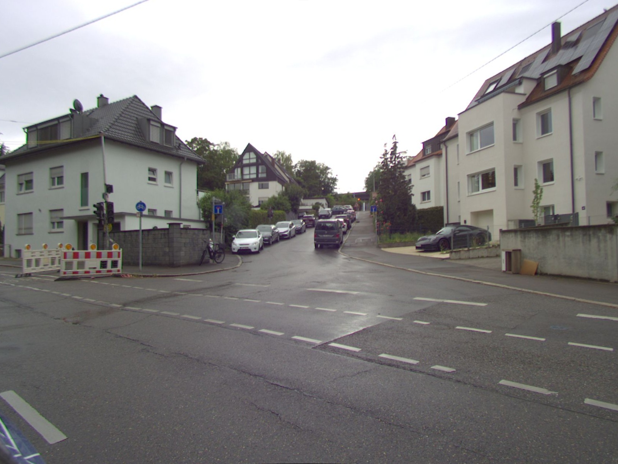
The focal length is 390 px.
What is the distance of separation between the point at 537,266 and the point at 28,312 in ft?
46.6

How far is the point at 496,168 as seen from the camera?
83.9ft

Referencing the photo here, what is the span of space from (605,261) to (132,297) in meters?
12.7

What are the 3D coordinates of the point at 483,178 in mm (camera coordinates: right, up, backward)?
(13250, 3923, -29303)

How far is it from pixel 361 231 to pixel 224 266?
24.2 metres

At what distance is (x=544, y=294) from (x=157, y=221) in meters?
21.1

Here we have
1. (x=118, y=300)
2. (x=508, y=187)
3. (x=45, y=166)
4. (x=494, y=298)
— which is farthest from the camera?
(x=45, y=166)

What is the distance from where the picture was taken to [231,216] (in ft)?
89.5

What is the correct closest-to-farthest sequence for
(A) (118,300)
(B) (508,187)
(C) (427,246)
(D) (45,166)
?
1. (A) (118,300)
2. (C) (427,246)
3. (B) (508,187)
4. (D) (45,166)

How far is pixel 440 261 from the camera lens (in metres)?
17.4

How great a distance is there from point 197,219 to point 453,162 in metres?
21.6

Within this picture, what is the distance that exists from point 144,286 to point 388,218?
2250 centimetres

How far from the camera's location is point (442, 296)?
8651 millimetres

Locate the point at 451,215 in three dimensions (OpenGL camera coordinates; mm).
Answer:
(11953, 1336, -32473)

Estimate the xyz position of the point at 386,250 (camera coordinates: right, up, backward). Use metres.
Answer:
(5.00, -1.17, -24.78)

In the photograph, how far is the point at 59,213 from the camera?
26.6 meters

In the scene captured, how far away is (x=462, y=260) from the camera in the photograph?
1740 centimetres

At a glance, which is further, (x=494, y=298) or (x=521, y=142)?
(x=521, y=142)

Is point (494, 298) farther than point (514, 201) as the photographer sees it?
No

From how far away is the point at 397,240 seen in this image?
27.3m

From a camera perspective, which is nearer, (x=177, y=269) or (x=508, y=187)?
(x=177, y=269)

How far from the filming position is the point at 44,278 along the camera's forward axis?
1512 centimetres

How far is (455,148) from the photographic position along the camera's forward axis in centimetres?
3186
